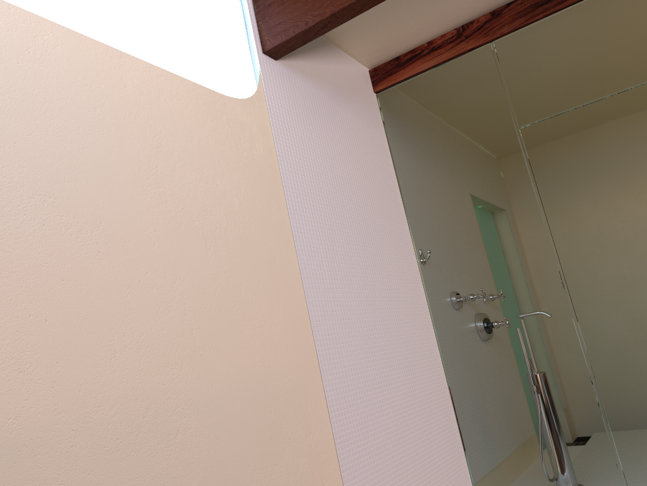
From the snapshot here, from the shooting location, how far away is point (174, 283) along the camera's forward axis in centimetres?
152

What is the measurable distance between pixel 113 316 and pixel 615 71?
7.72 feet

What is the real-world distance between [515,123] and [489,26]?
5.67ft

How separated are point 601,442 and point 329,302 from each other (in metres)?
1.37

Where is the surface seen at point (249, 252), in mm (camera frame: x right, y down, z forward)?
(-242, -43, 1826)

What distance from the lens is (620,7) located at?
2.51 metres

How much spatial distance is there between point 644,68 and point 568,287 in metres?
1.00

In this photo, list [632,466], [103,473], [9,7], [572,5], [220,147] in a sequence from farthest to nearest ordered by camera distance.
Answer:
[572,5]
[632,466]
[220,147]
[9,7]
[103,473]

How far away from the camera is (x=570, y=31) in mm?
2618

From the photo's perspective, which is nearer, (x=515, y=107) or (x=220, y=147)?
(x=220, y=147)

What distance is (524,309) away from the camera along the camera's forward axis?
2.62 meters

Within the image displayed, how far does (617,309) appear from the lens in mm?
2406

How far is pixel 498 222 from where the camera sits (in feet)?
8.90

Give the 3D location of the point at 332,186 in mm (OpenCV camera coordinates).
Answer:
(40, -338, 2415)

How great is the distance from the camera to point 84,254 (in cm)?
132

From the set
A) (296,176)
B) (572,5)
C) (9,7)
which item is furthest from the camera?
(572,5)

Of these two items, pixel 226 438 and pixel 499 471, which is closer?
pixel 226 438

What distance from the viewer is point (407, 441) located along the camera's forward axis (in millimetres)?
2341

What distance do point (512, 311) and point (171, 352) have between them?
1760 millimetres

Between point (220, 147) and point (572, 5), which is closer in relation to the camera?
point (220, 147)

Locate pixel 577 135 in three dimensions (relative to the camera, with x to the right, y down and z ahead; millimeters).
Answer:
(1157, -589, 2547)

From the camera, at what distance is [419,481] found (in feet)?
7.66

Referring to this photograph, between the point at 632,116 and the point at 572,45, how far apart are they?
45 cm
